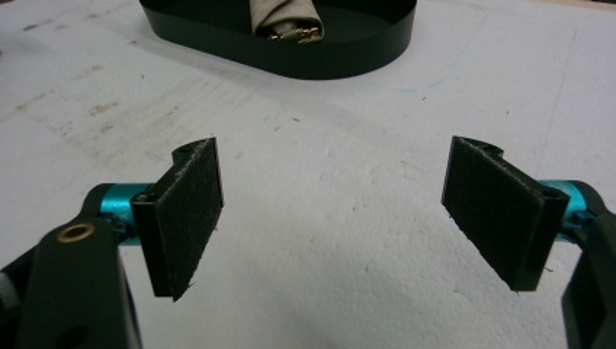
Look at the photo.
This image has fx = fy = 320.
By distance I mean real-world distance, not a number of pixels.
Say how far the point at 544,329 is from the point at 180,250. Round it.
13 centimeters
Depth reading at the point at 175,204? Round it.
Around 8 centimeters.
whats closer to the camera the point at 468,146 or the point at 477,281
The point at 468,146, I think.
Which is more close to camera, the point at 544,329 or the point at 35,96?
Going with the point at 544,329.
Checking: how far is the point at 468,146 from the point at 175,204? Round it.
Approximately 8 centimeters.
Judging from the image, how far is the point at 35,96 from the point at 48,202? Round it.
About 14 centimeters apart.
